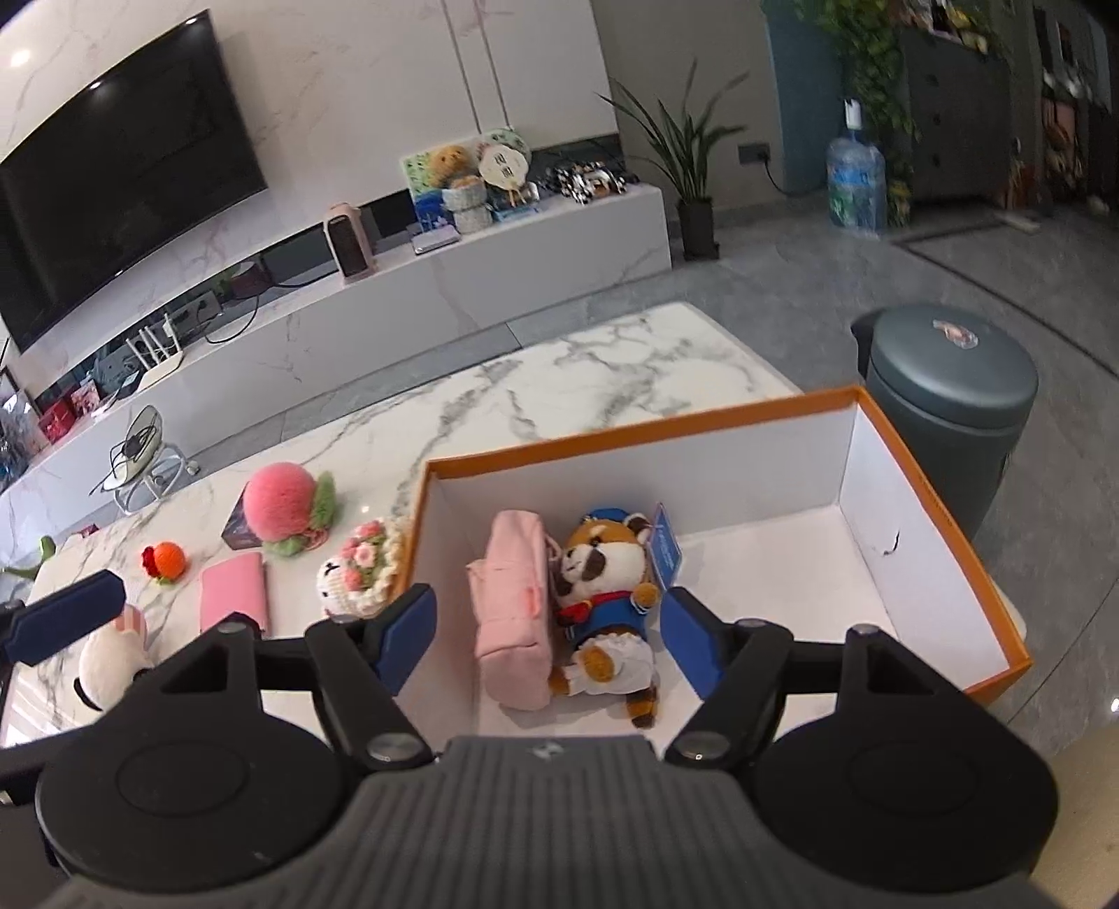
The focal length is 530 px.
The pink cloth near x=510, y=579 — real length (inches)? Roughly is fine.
5
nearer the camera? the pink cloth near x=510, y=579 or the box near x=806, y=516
pink cloth
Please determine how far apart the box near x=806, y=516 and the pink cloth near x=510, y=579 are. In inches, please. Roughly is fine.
9
